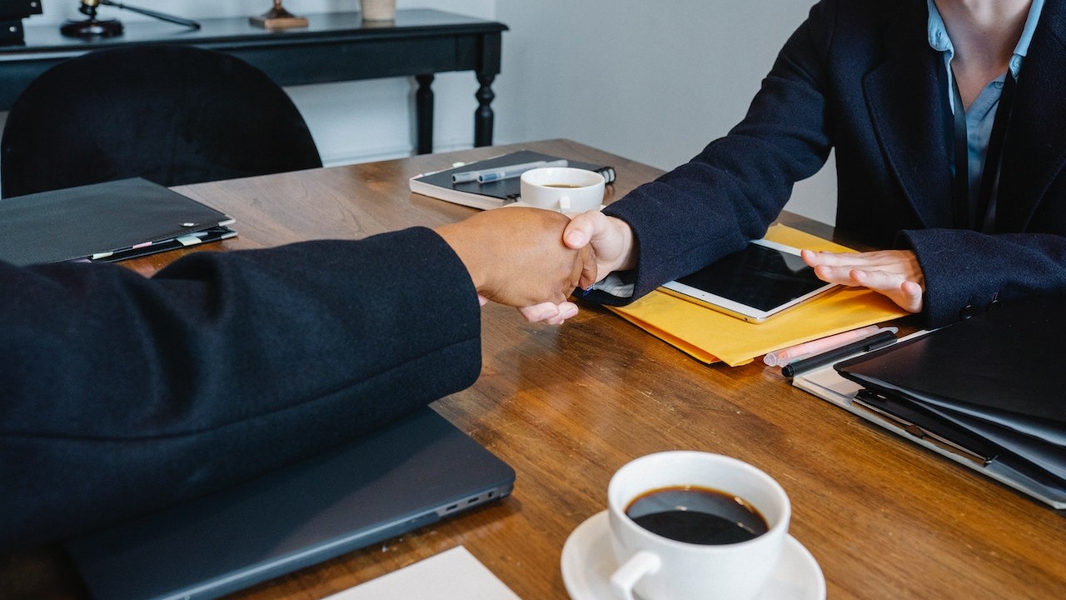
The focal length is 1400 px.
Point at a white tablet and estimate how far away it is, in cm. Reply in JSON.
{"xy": [752, 282], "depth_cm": 134.2}
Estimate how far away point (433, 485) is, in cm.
99.4
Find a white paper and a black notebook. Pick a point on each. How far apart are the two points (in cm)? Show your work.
White paper: pixel (435, 582), depth ≈ 93.4 cm
Black notebook: pixel (490, 189), depth ≈ 162.6 cm
Gap across the image ≈ 31.6 cm
Depth gap = 162.6 - 93.4 = 69.2 cm
Straight-line distance = √(gap across the image² + depth gap²) = √(31.6² + 69.2²) = 76.1 cm
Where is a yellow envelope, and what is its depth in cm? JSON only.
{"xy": [769, 333], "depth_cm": 123.6}
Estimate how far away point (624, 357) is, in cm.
121.2
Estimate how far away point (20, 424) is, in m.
0.902
